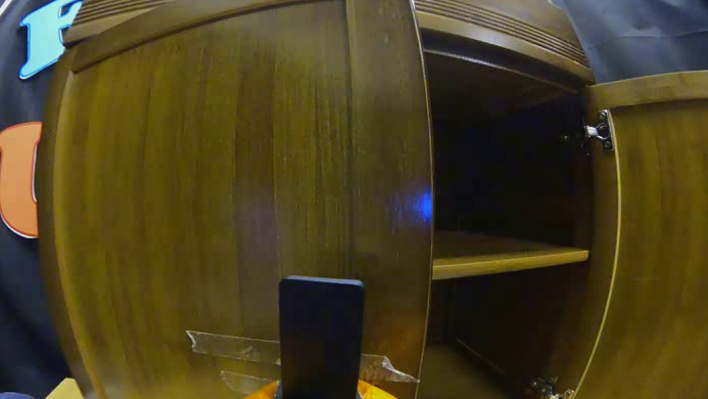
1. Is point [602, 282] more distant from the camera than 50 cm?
Nope.
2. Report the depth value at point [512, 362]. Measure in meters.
0.402 m.
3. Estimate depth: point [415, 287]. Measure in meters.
0.142 m.
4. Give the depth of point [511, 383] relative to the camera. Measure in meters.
0.387 m.
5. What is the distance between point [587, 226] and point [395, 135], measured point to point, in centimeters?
30.2 cm.
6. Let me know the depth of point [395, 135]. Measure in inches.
5.7 in.
